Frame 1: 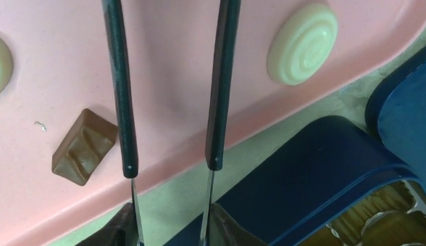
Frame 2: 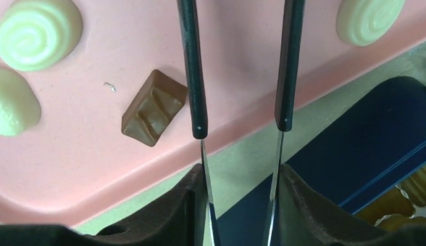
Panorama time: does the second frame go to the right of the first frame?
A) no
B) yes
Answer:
A
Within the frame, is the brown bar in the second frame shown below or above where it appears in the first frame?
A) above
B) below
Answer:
A
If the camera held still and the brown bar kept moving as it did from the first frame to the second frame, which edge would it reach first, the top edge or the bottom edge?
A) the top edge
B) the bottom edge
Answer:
A
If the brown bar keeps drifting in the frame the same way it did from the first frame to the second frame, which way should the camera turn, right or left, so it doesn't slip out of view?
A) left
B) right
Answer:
B
